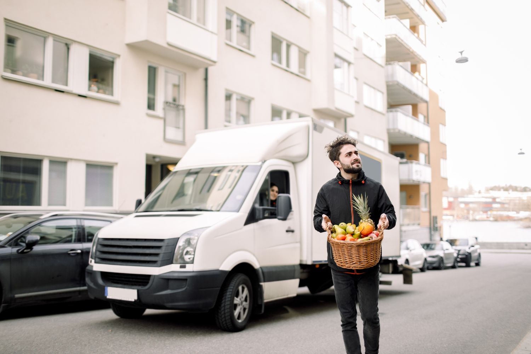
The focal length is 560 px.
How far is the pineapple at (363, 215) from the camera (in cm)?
478.5
